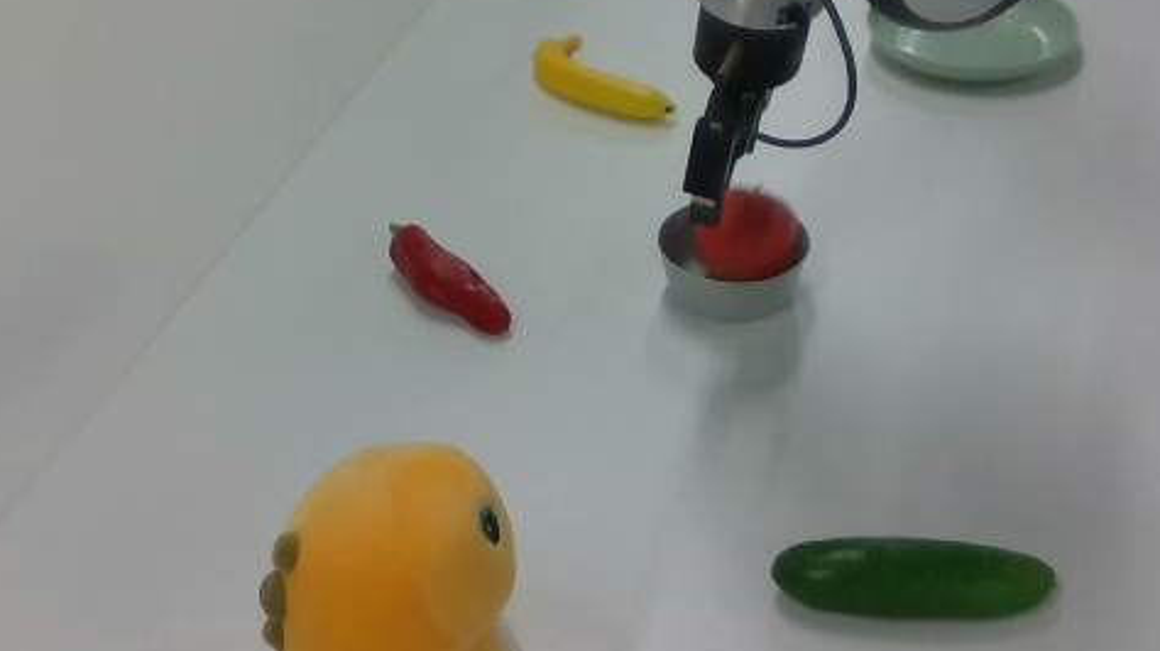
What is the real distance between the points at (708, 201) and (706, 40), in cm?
12.0
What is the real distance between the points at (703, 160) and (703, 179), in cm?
2.2
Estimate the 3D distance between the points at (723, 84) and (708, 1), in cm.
6.4
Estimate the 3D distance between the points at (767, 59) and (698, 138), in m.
0.069
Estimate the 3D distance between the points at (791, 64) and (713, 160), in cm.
8.2
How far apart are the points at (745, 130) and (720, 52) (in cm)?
6.8
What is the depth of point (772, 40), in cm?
98.1
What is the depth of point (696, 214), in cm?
107.5
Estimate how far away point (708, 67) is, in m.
1.016
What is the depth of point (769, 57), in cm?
99.1
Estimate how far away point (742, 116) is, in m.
1.029
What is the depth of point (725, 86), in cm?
101.5
